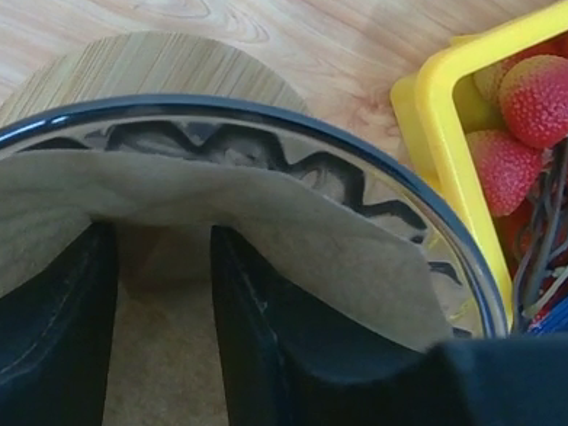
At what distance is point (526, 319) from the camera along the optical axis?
28.9cm

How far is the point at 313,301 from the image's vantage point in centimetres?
9.9

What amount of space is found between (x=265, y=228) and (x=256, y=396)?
53 millimetres

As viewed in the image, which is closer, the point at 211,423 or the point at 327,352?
the point at 327,352

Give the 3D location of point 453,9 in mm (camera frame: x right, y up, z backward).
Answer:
(86, 106, -335)

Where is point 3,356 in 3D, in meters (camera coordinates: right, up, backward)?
(-0.032, -0.016, -0.067)

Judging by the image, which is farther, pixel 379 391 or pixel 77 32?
pixel 77 32

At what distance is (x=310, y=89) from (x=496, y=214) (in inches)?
4.11

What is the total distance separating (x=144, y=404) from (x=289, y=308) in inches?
2.48

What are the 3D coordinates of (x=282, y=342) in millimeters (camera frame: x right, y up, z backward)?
(-1, -15, -77)

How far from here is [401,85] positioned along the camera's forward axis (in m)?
0.319

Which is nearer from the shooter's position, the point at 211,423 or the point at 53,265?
the point at 53,265

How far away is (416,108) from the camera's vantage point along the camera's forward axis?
0.308 meters

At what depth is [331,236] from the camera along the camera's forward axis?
12.0 centimetres

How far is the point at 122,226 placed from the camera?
0.437 ft

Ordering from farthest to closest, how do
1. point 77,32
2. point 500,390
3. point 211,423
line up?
point 77,32
point 211,423
point 500,390

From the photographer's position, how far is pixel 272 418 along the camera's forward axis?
0.065 metres

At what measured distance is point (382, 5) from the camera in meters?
0.320

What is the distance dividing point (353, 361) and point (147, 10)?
24.6cm

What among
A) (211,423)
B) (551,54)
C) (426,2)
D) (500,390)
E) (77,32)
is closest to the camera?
(500,390)

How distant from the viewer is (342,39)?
1.039ft

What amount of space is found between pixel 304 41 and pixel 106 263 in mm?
219

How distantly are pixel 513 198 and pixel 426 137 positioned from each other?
0.054 metres
